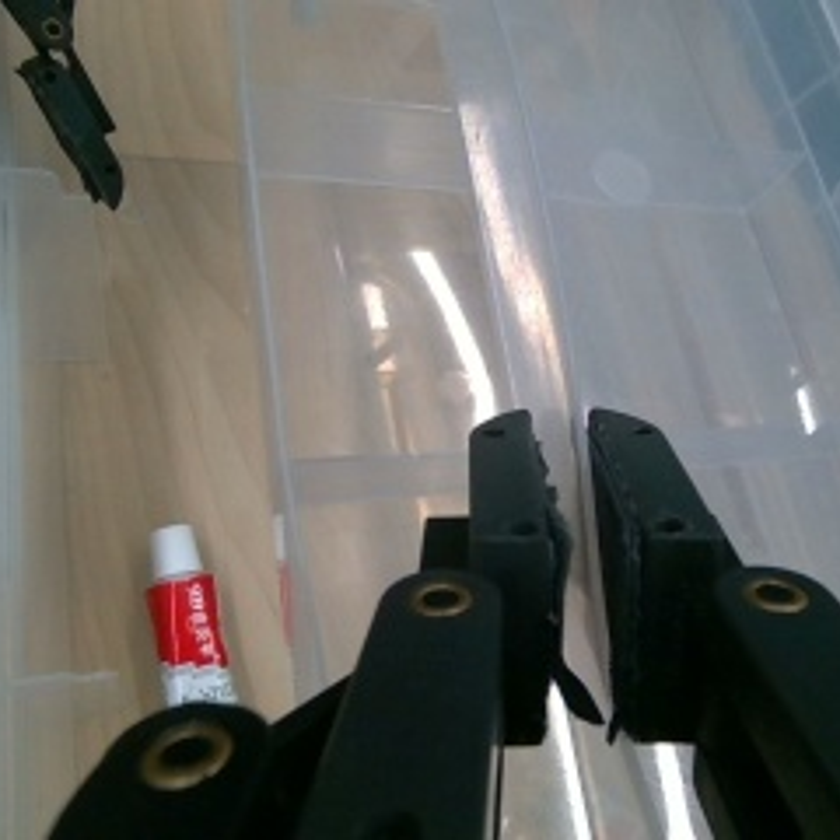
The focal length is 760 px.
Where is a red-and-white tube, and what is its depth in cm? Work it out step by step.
Pixel: (180, 596)
Edge pixels: (155, 623), (214, 612)
Size in the image = sqrt((214 - 155)**2 + (623 - 612)**2) = 60 px
Real size ~ 1.7 cm
Depth = focal length * real size / size in the image = 760 * 1.7 / 60 = 21.5 cm
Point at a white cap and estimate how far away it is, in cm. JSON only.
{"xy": [173, 551], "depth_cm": 23.8}
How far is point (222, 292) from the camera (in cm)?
30.1
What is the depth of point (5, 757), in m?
0.142
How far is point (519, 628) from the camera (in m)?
0.080
